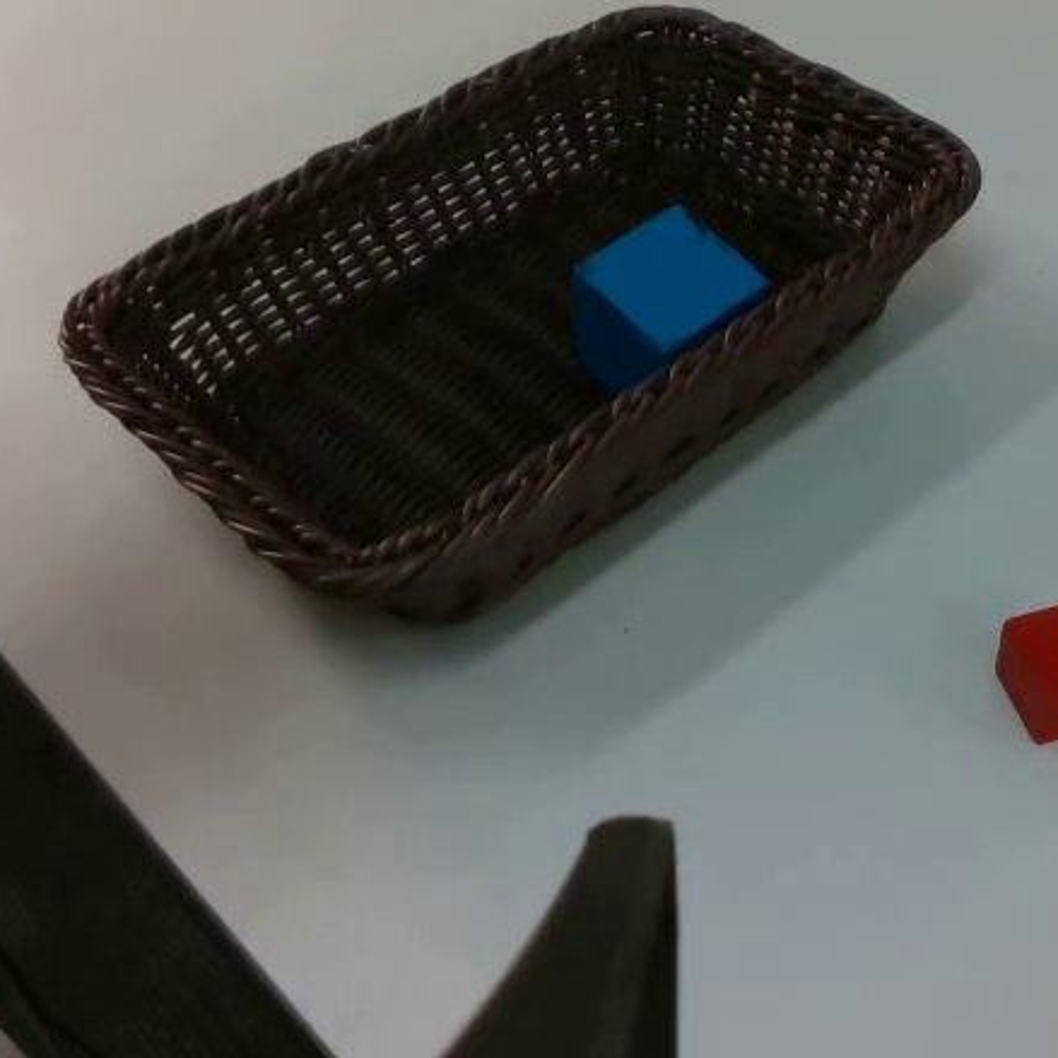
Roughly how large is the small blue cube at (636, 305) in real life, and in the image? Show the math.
Actual size ≈ 6.5 cm
Edge pixels: (577, 346), (726, 243)
Size in the image = √((726 − 577)² + (346 − 243)²) = 181 px
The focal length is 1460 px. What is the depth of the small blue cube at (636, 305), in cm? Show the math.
Depth = focal length × actual size ÷ size in the image = 1460 × 6.5 ÷ 181 = 52.4 cm
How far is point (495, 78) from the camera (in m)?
0.58
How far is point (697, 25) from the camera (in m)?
0.60
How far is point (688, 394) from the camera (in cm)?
46.3
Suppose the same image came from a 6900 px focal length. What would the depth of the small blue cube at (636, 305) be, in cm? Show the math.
Depth = focal length × actual size ÷ size in the image = 6900 × 6.5 ÷ 181 = 247.8 cm
